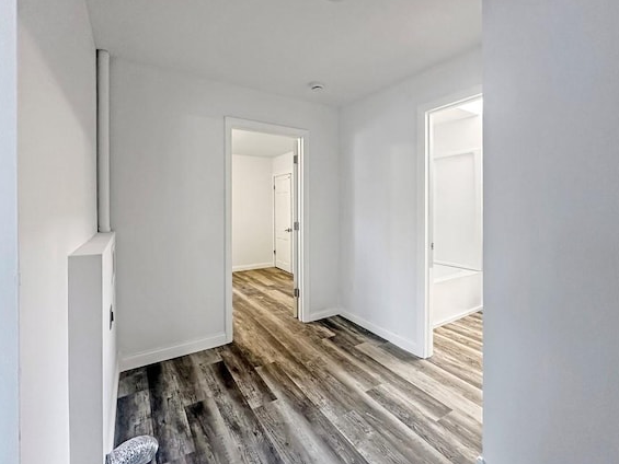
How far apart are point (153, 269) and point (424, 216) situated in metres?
2.27

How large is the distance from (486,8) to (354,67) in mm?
1264

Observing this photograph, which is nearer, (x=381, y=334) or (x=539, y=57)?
(x=539, y=57)

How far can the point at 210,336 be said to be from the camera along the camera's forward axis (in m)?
2.72

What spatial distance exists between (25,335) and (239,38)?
6.51 ft

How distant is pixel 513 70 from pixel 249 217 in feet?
17.8

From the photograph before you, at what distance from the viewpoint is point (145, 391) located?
2.10m

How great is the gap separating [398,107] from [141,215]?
2358 mm

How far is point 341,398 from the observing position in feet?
6.51

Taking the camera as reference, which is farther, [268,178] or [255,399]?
[268,178]

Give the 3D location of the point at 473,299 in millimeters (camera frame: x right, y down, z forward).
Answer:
(2008, 816, 3552)

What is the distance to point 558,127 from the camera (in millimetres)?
994

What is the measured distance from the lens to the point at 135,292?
7.84 ft

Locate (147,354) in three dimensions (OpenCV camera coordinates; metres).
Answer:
(-1.29, 0.97, 2.44)

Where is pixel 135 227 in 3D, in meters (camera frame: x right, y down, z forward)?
(-1.36, -0.04, 2.37)

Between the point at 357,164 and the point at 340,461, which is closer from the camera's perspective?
the point at 340,461

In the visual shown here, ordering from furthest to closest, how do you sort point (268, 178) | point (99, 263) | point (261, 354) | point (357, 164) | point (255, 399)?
point (268, 178)
point (357, 164)
point (261, 354)
point (255, 399)
point (99, 263)

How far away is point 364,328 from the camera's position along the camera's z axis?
10.2ft

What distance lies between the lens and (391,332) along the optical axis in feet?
9.20

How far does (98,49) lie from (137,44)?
301mm

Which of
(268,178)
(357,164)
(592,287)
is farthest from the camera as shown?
(268,178)

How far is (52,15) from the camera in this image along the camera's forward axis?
94 cm

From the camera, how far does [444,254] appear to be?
3.70 meters
